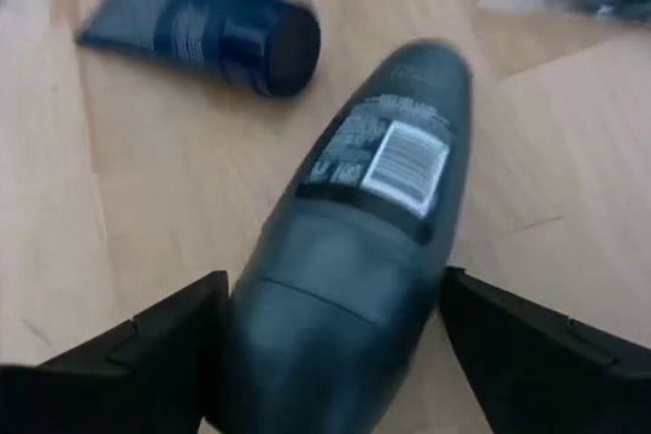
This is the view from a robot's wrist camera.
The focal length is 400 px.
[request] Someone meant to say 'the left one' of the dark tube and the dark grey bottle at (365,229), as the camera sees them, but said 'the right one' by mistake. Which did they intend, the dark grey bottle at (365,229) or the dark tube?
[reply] the dark tube
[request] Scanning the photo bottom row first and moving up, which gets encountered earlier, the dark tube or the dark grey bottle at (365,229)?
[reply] the dark grey bottle
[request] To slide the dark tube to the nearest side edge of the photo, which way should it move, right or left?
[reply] left
